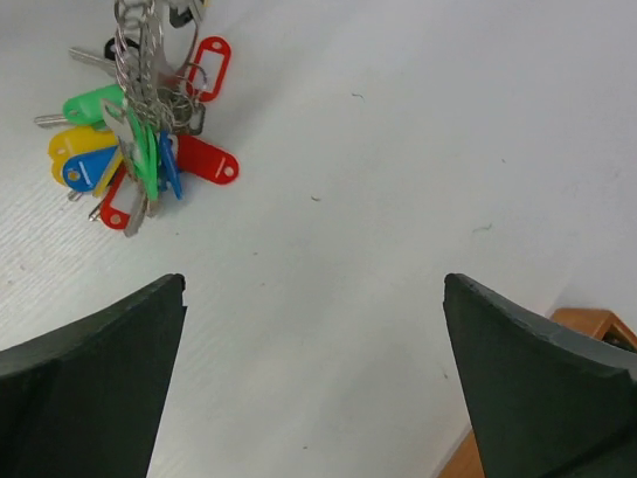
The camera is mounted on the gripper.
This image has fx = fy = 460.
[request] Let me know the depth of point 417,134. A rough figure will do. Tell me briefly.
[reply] 338 mm or so.
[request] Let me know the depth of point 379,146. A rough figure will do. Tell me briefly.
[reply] 329 mm or so.
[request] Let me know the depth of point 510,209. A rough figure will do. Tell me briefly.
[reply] 350 mm or so.
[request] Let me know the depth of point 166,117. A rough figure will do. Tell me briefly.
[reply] 261 mm or so.
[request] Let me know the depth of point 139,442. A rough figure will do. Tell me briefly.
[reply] 112 mm or so.
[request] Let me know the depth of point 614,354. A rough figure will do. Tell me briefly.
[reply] 84 mm or so.
